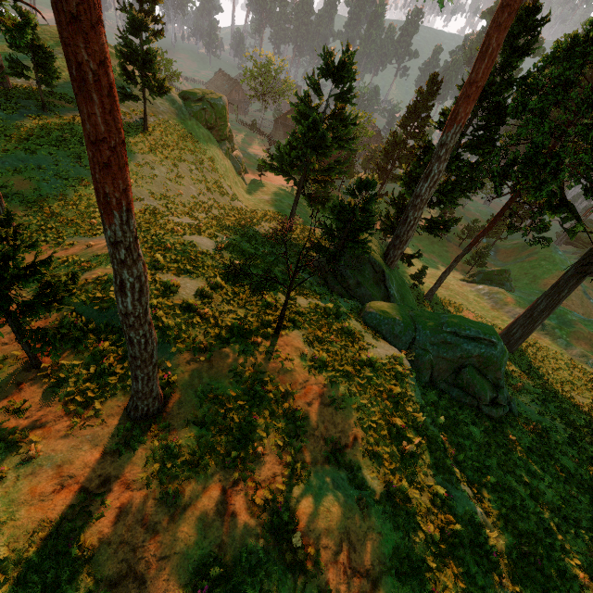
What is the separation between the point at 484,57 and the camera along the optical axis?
1786cm

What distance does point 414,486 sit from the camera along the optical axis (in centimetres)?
923

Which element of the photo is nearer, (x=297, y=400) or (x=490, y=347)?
(x=297, y=400)

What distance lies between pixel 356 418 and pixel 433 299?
98.7 feet

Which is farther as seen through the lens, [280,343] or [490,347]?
[490,347]

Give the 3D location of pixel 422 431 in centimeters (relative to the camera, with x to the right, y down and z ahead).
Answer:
(480, 515, 1134)

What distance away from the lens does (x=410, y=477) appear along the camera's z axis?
373 inches

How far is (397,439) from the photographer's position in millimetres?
10406

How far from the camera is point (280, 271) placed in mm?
18203

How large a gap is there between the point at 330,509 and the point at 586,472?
16.1m

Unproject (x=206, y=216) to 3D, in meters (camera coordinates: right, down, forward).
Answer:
(-8.10, -7.18, 26.58)

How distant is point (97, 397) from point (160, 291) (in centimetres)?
424

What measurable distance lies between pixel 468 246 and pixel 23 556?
3618cm

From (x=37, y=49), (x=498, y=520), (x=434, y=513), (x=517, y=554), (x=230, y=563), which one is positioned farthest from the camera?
(x=37, y=49)

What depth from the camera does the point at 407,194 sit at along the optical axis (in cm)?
2727

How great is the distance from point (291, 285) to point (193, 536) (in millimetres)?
7034

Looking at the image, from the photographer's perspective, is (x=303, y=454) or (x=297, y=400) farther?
(x=297, y=400)

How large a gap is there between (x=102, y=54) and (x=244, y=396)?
8.39m

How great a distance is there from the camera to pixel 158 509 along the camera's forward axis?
6.73 metres

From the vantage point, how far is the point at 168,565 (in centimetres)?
610

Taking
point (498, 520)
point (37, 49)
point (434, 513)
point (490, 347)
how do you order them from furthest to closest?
point (37, 49) > point (490, 347) > point (498, 520) > point (434, 513)

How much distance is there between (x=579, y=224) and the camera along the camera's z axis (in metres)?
22.7

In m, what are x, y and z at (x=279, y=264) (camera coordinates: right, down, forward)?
(-1.14, -2.12, 19.66)
